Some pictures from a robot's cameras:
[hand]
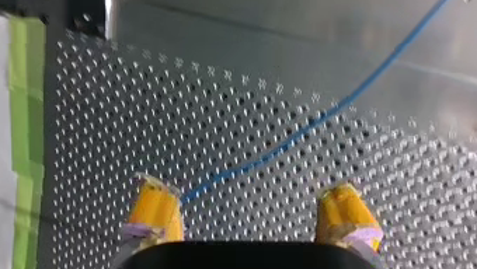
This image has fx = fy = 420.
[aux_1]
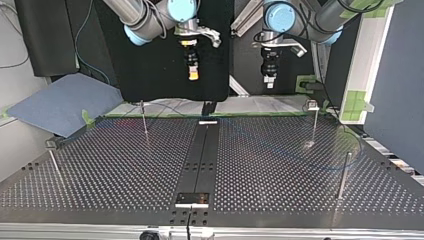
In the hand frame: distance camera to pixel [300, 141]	0.469 m
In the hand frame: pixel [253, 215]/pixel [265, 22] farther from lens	pixel [253, 215]
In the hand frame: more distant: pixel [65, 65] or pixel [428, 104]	pixel [65, 65]
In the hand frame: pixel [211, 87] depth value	0.478 m
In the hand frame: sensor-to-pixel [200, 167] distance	0.515 m
